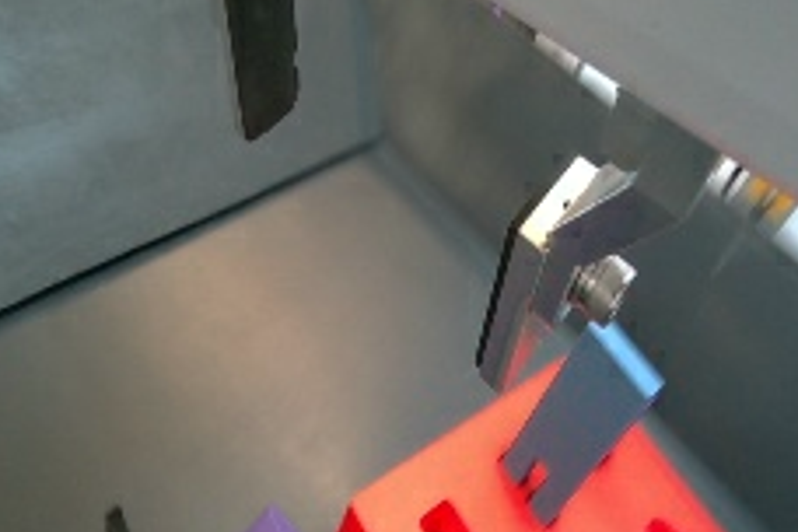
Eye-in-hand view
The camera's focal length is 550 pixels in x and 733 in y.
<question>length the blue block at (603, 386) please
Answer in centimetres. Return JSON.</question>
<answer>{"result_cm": 9.8}</answer>
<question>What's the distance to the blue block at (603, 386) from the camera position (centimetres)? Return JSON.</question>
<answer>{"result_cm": 28.0}</answer>
